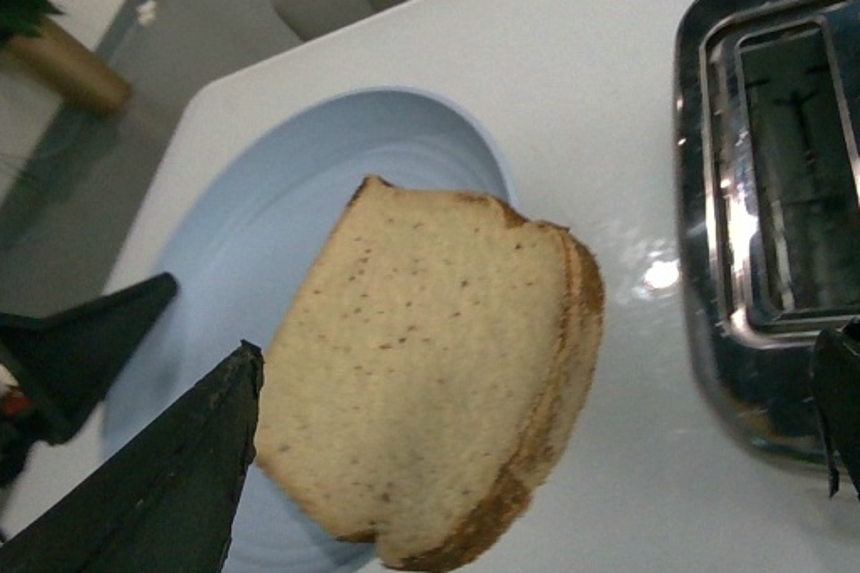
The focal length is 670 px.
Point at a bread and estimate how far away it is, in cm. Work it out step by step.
Pixel: (430, 361)
Edge pixels: (343, 539), (513, 212)
Size in pixels = √((513 − 343)² + (539 − 212)²) = 369 px
Real size ≈ 9.8 cm
Depth = focal length × real size / size in pixels = 670 × 9.8 / 369 = 17.8 cm
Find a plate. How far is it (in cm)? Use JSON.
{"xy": [240, 253], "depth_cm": 31.7}
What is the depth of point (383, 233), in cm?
23.7
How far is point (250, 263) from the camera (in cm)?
31.5
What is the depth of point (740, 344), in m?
0.242
